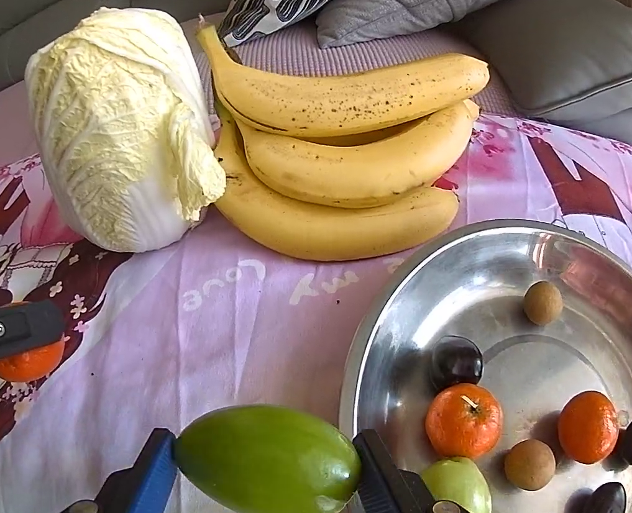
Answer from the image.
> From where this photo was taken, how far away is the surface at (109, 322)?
about 226 mm
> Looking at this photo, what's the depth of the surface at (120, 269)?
about 257 mm
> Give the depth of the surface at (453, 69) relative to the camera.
about 215 mm
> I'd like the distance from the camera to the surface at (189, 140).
about 176 mm
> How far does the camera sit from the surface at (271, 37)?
about 512 mm
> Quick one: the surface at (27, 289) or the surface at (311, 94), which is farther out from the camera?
the surface at (27, 289)
